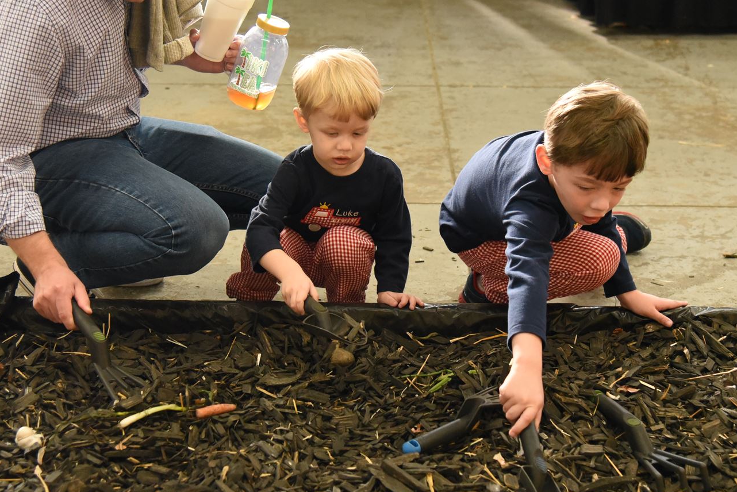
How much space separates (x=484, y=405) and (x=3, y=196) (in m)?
1.08

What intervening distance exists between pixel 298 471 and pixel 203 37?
123 cm

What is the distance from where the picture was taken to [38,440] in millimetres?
1878

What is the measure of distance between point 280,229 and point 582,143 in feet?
2.52

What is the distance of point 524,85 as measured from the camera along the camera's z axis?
4.65 metres

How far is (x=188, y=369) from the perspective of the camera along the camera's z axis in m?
2.16

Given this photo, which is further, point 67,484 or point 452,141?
point 452,141

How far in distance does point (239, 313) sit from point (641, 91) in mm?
2888

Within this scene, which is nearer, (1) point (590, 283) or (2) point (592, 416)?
(2) point (592, 416)

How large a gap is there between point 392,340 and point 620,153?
2.24 feet

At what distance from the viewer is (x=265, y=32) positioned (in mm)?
2541

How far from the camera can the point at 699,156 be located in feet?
12.4

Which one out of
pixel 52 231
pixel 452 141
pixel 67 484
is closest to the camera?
pixel 67 484

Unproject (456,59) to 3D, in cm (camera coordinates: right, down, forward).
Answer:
(46, -97, 511)

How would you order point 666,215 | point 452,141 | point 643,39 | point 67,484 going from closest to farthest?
point 67,484 < point 666,215 < point 452,141 < point 643,39

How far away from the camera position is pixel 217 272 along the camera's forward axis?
287 centimetres

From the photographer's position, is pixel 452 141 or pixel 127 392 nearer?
pixel 127 392

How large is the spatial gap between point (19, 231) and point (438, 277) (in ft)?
4.15

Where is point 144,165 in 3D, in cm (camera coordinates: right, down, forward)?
(-56, -20, 242)

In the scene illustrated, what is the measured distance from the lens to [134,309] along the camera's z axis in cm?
229

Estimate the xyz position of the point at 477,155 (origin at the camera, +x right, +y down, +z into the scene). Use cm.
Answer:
(28, -23, 254)

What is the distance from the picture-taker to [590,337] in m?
2.34

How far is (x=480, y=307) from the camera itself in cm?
238
